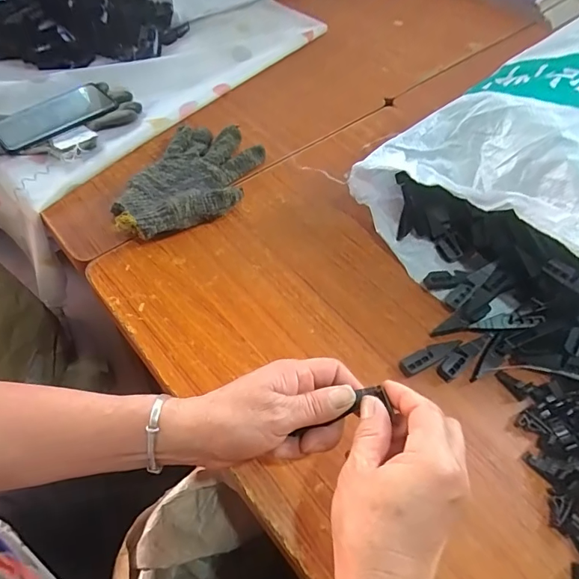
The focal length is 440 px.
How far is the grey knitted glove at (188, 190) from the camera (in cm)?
52.2
